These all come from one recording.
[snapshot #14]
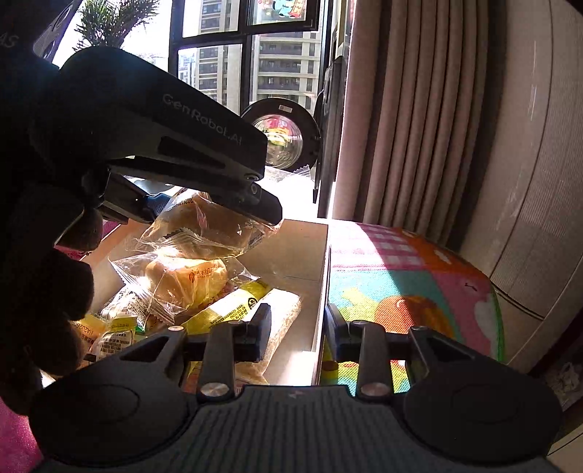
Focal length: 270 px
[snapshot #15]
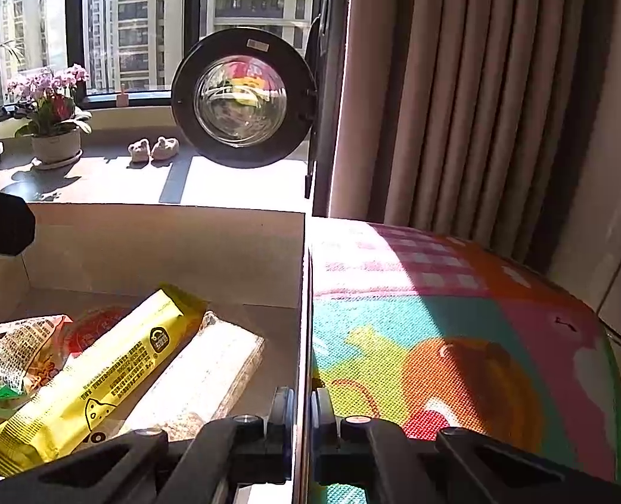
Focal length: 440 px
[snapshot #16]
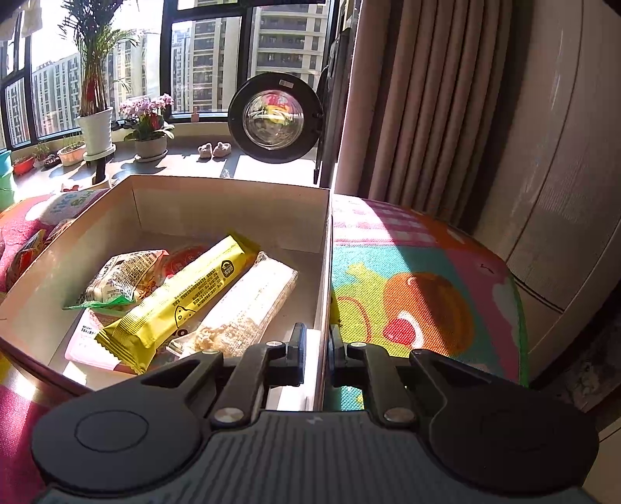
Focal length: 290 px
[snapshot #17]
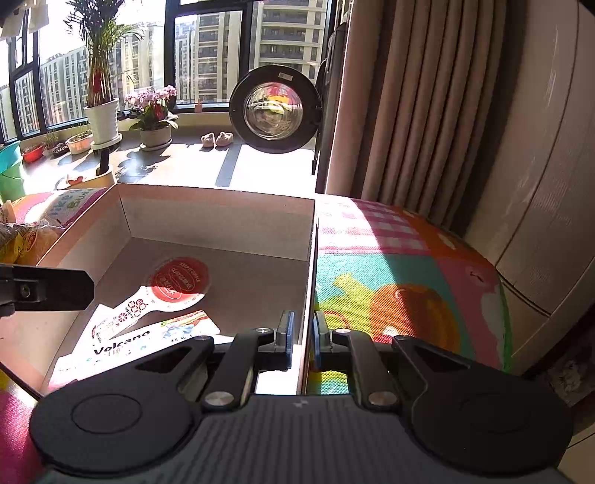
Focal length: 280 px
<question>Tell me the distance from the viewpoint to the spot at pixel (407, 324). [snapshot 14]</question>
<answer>Along the camera's viewing axis, the spot at pixel (407, 324) is 23 cm out.</answer>
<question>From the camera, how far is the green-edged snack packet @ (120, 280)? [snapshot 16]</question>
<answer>The green-edged snack packet @ (120, 280) appears at a camera distance of 17 cm.</answer>
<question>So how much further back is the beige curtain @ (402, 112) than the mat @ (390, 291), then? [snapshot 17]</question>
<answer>Relative to the mat @ (390, 291), the beige curtain @ (402, 112) is further back by 19 cm.</answer>
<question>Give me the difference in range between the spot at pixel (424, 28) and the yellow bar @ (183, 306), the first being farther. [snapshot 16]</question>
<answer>The depth of the spot at pixel (424, 28) exceeds that of the yellow bar @ (183, 306) by 18 cm.</answer>
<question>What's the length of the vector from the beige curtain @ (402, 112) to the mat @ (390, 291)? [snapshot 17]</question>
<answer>The direct distance between the beige curtain @ (402, 112) and the mat @ (390, 291) works out to 36 cm.</answer>
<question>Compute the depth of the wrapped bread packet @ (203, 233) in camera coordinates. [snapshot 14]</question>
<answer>The picture puts the wrapped bread packet @ (203, 233) at a depth of 14 cm.</answer>
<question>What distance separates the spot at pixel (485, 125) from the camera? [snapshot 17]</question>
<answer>The z-distance from the camera to the spot at pixel (485, 125) is 42 cm.</answer>
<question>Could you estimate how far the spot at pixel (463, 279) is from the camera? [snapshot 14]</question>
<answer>From where the picture was taken, the spot at pixel (463, 279) is about 30 cm away.</answer>
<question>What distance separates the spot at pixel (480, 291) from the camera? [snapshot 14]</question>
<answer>The camera is separated from the spot at pixel (480, 291) by 28 cm.</answer>
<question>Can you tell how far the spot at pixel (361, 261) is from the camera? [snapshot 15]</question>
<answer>The estimated depth of the spot at pixel (361, 261) from the camera is 33 cm.</answer>
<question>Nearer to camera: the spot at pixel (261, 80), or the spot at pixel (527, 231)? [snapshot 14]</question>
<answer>Of the two, the spot at pixel (261, 80) and the spot at pixel (527, 231), the one nearest the camera is the spot at pixel (527, 231).</answer>
